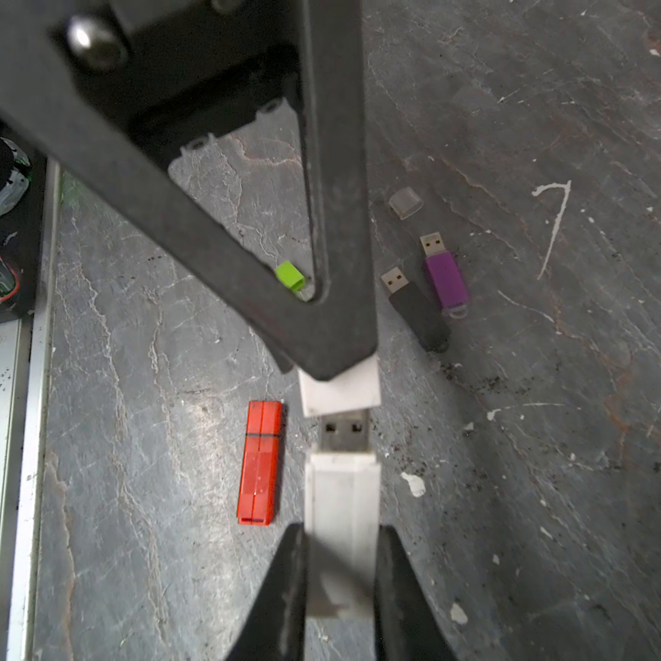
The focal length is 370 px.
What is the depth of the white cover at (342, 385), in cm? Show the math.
Physical span ≈ 1.8 cm
Edges: (300, 393), (379, 380)
Span in pixels = √((379 − 300)² + (393 − 380)²) = 80 px
Distance = focal length × physical span ÷ span in pixels = 370 × 1.8 ÷ 80 = 8.3 cm
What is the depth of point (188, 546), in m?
0.182
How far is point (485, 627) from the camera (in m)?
0.162
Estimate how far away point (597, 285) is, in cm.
21.0
